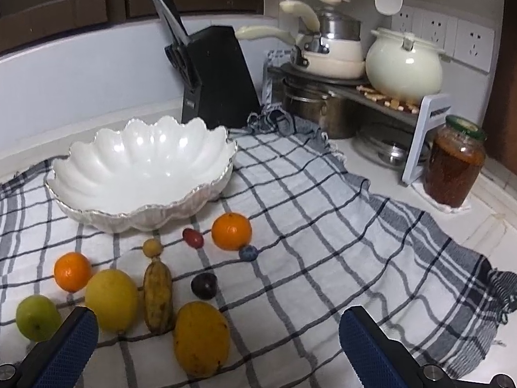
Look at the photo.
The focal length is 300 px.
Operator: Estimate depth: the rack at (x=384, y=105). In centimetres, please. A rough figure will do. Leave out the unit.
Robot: 43
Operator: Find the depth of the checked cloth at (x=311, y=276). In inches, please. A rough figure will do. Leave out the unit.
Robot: 13
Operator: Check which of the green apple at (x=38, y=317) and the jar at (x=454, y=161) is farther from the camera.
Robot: jar
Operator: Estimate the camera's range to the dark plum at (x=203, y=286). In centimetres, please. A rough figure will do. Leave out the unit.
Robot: 30
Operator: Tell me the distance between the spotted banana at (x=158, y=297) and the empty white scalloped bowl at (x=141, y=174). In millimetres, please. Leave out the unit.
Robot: 281
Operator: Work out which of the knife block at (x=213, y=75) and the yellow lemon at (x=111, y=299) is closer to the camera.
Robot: yellow lemon
